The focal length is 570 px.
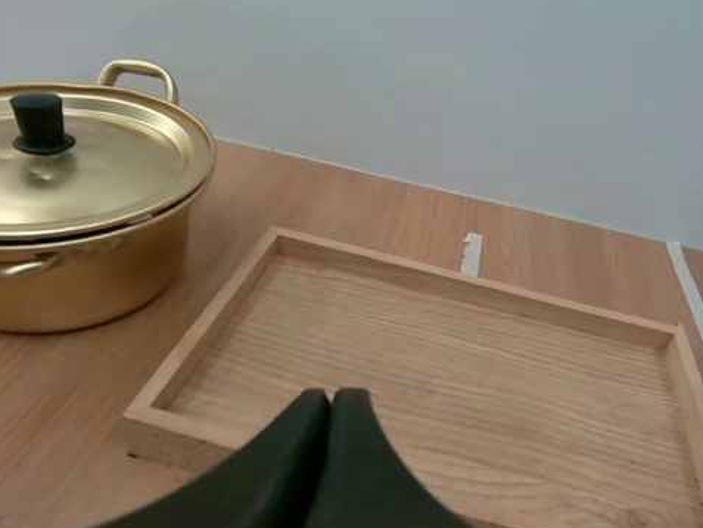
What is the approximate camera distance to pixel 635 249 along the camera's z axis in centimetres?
44.0

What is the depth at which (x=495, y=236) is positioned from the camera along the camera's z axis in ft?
1.421

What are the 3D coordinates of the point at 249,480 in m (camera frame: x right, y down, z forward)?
(-0.013, 0.028, 0.075)

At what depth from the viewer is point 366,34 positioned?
431mm

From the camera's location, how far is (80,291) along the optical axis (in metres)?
0.286

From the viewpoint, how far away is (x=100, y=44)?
0.497 meters

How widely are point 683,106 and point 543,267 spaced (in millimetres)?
157

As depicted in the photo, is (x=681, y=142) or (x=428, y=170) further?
(x=428, y=170)

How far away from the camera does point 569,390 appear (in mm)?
297

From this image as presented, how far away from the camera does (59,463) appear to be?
0.247m

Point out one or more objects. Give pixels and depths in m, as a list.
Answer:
- wooden tray (472,283): 0.341 m
- pot (58,232): 0.251 m

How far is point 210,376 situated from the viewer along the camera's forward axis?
28.1 cm

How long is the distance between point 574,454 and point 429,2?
318 mm

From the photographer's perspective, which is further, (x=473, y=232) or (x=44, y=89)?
(x=473, y=232)

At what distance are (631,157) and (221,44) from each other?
0.338 metres

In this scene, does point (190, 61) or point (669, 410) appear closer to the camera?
point (669, 410)

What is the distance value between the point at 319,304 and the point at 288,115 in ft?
0.711

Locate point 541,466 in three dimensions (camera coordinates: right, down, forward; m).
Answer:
(0.087, 0.093, 0.256)
